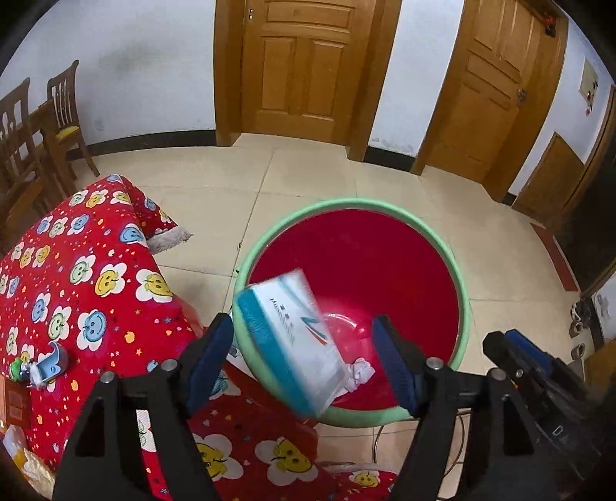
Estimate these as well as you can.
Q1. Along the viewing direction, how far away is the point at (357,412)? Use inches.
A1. 5.4

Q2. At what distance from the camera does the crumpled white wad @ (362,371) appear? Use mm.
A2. 354

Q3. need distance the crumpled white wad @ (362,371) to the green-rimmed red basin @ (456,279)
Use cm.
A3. 22.5

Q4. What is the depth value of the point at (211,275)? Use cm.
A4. 81.6

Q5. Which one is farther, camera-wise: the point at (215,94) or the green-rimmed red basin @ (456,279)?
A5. point at (215,94)

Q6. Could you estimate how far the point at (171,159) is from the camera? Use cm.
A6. 128.0

